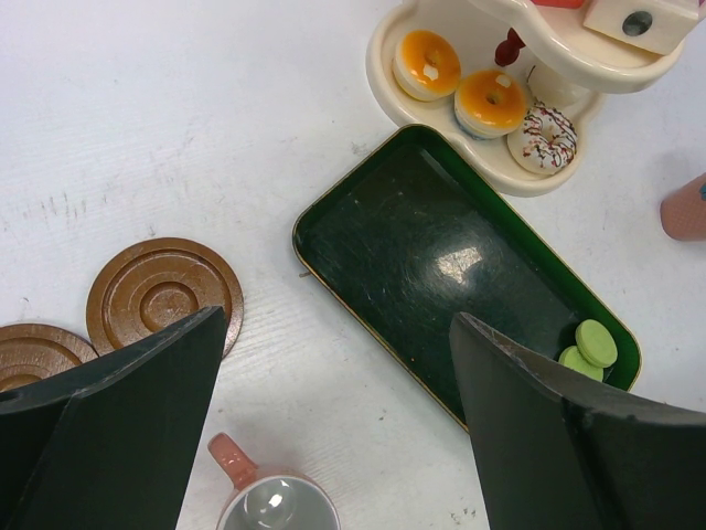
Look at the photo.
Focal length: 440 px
If the green macaron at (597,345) were pushed a little toward the right edge of the frame, would it get farther from the centre? yes
If both were the same real size, which would look smaller in the photo: the pink cup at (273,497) or the white sprinkled donut? the white sprinkled donut
In a y-up frame laid over the photo, is the y component of the offset vector from the pink cup toward the green macaron negative or positive? positive
If the gripper was sweeping leftward in the camera view to line up with the green macaron and stopped now, which describes its error, overshot or stopped short? overshot
Would moving the white sprinkled donut a bit to the right, as the camera sees it, bring it sideways closer to the pink cup? no
The arm nudges the pink cup directly toward the white sprinkled donut. In which image direction does the pink cup move, left or right? right
